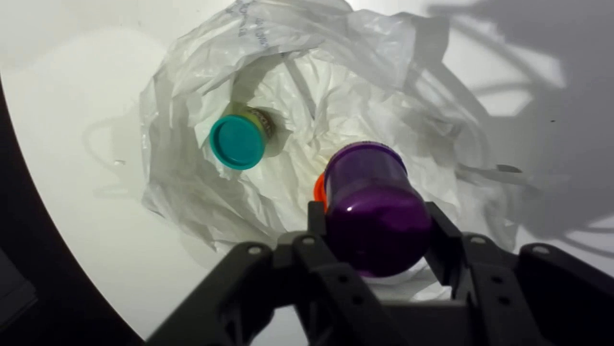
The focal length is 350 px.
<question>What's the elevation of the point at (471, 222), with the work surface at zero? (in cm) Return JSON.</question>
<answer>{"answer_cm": 6.7}</answer>
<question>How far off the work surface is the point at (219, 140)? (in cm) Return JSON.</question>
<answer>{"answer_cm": 5.3}</answer>
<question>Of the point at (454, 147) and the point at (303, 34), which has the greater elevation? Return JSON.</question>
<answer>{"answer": "point at (303, 34)"}</answer>
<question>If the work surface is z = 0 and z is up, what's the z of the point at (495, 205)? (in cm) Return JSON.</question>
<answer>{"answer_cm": 7.3}</answer>
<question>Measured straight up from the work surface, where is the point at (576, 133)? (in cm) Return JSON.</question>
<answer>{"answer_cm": 0.0}</answer>
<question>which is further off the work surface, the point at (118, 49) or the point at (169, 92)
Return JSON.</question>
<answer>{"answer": "point at (169, 92)"}</answer>
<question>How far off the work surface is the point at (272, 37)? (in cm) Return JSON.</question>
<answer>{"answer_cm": 8.5}</answer>
